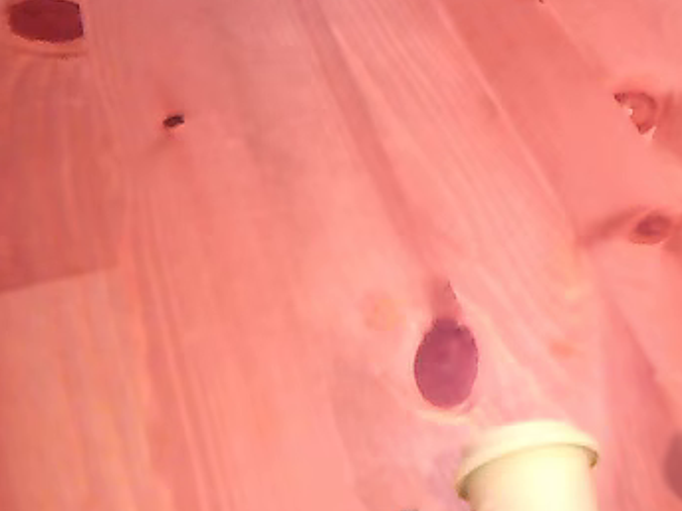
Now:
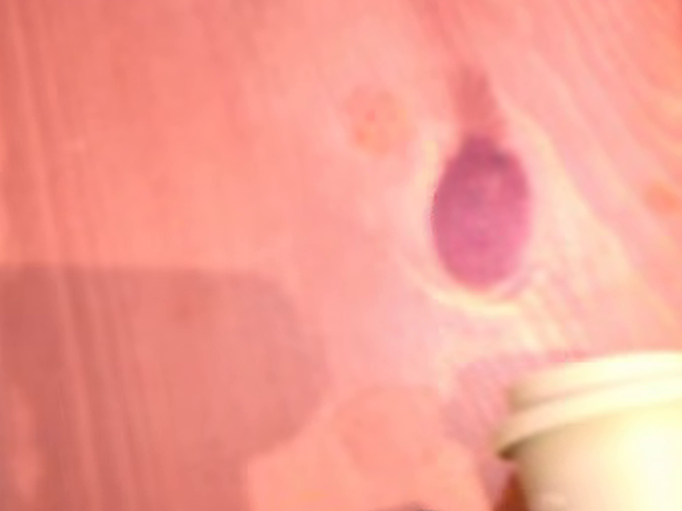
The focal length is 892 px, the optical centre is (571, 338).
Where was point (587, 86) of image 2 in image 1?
[513, 284]
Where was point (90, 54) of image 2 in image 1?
[199, 282]
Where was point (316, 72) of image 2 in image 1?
[341, 285]
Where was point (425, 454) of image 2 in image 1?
[412, 506]
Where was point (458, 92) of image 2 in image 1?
[431, 292]
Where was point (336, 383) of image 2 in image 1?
[356, 467]
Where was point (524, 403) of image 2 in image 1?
[467, 454]
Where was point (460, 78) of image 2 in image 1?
[432, 284]
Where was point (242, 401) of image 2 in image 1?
[299, 480]
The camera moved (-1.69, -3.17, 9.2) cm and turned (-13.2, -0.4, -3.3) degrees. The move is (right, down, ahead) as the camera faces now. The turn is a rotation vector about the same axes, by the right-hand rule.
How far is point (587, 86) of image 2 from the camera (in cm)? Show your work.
Same point in image 1: (513, 284)
Lens distortion: small
Corrected for the turn = (513, 284) rotated by (13.2, 0.4, 3.3) degrees = (526, 68)
Parallax in x = 526 - 587 = -61 px
Pixels from centre = 526 - 571 = -45 px
Depth = (focal length * move right - pixels from centre * move ahead) / parallax = (892 * (-1.69) - (-45) * 9.2) / (-61) = (-1507.48 - (-414)) / (-61) = -1093.48 / (-61) = 17.9 cm
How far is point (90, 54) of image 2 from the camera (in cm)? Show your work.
Same point in image 1: (199, 282)
Lens distortion: small
Corrected for the turn = (199, 282) rotated by (13.2, 0.4, 3.3) degrees = (200, 47)
Parallax in x = 200 - 90 = 110 px
Pixels from centre = 200 - 571 = -371 px
Depth = (focal length * move right - pixels from centre * move ahead) / parallax = (892 * (-1.69) - (-371) * 9.2) / 110 = (-1507.48 - (-3413.2)) / 110 = 1905.72 / 110 = 17.3 cm
